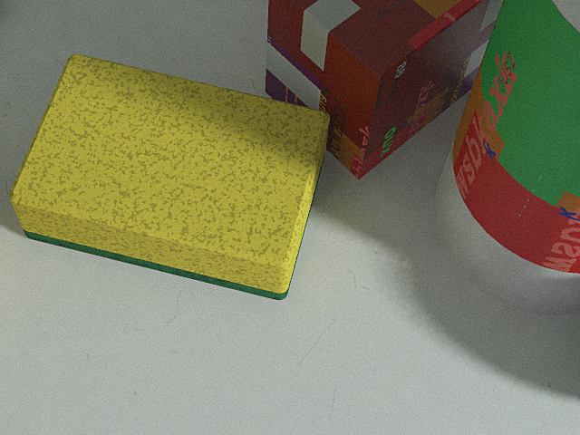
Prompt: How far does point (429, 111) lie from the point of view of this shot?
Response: The image puts point (429, 111) at a depth of 41.8 cm.

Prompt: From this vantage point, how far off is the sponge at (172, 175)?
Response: The camera's distance to the sponge at (172, 175) comes out to 37.5 cm.

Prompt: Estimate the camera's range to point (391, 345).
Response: Point (391, 345) is at a depth of 38.4 cm.

